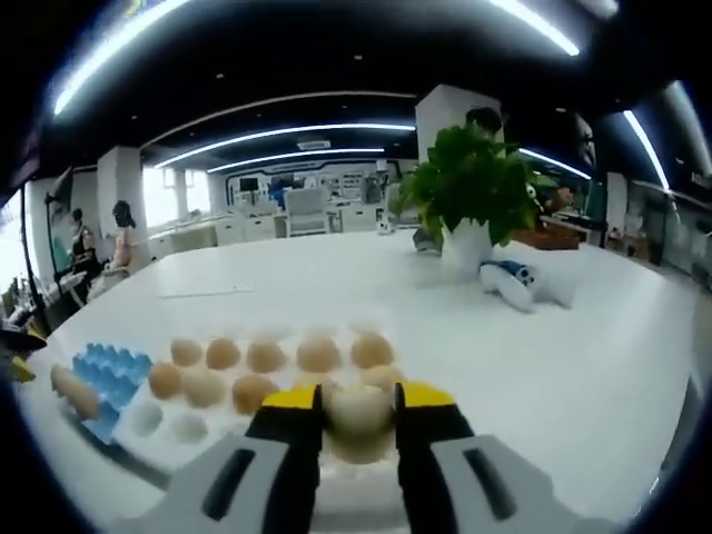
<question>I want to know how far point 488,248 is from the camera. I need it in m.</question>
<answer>0.49 m</answer>
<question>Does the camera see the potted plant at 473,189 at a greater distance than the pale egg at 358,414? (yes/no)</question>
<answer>yes</answer>
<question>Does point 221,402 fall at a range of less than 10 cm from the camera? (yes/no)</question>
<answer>no</answer>
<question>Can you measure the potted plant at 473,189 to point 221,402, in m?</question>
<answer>0.50 m</answer>
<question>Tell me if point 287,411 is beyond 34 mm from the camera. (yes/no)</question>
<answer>yes</answer>
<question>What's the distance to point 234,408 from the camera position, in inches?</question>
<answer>6 in</answer>
